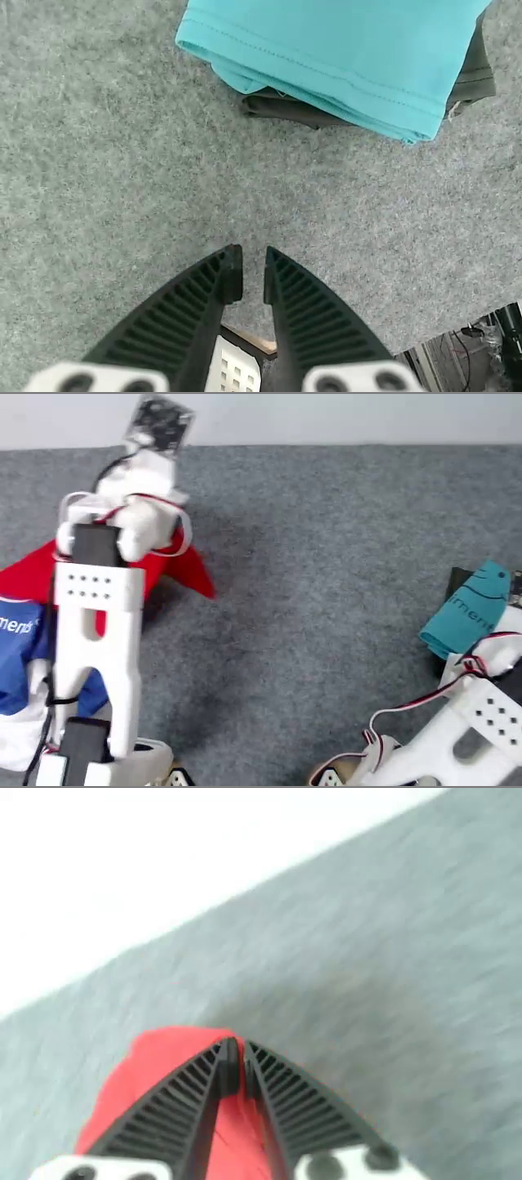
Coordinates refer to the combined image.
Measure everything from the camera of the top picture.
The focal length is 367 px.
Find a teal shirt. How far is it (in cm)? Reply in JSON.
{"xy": [342, 49], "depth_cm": 18.2}
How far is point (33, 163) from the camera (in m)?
0.227
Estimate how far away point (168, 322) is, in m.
0.094
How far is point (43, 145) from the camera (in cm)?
22.6
